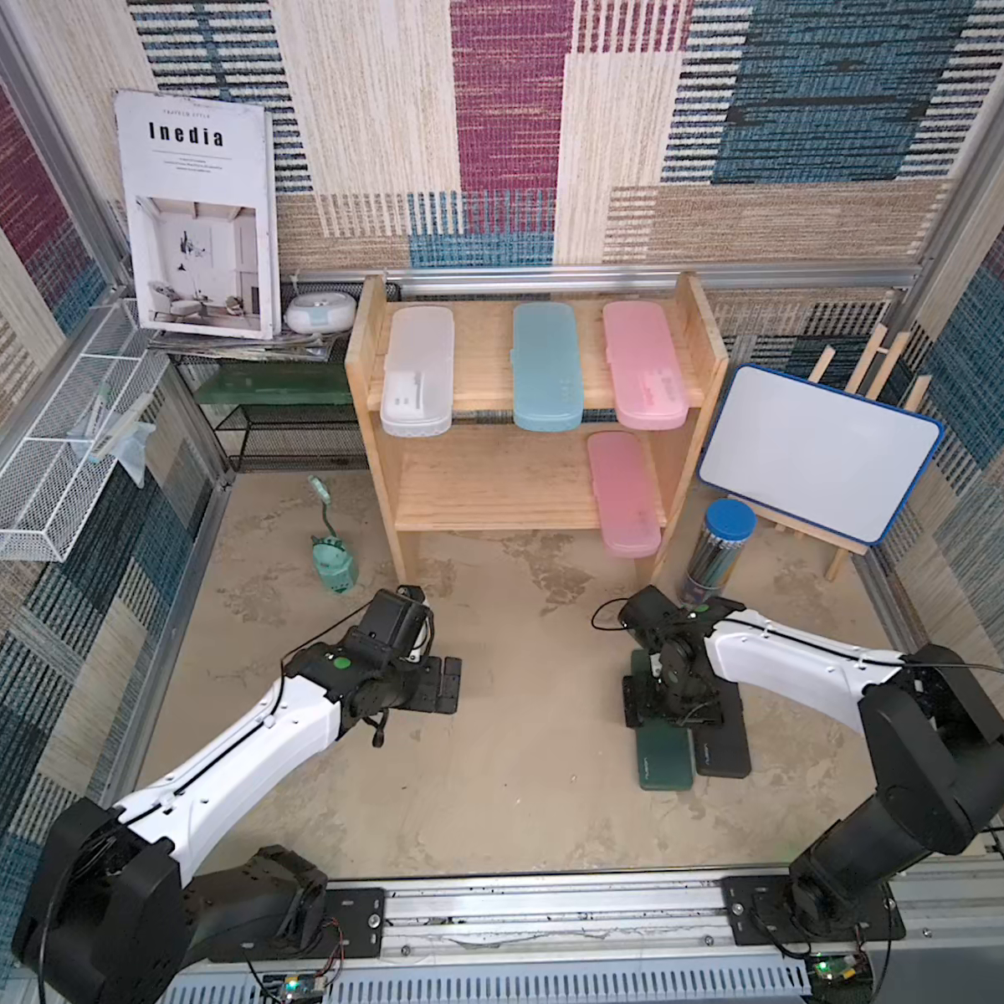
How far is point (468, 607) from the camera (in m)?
1.029
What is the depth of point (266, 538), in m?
1.131
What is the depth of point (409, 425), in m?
0.661
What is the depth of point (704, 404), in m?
0.701
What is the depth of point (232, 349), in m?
0.816
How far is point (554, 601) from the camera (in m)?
1.040
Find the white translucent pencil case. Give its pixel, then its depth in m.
(419, 370), 0.702 m
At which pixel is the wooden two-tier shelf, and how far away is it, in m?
(513, 417), 0.665 m
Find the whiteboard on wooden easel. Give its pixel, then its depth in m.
(765, 432), 0.952 m
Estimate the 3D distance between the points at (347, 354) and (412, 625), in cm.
29.4
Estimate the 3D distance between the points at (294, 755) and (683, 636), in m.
0.395
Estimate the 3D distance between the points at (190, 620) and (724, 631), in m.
0.821
